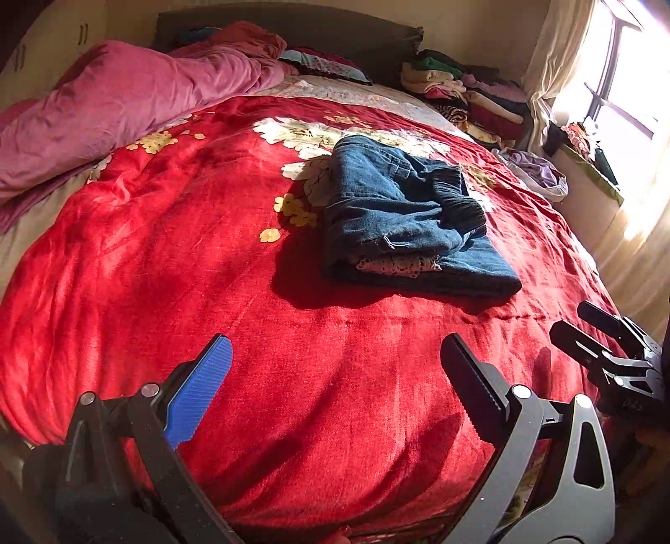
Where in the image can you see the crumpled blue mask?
There isn't a crumpled blue mask in this view.
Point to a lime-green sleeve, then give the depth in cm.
The camera can't see the lime-green sleeve from here.
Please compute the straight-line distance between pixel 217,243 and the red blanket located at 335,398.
Between pixel 217,243 and the red blanket located at 335,398, the distance is 13.7 centimeters.
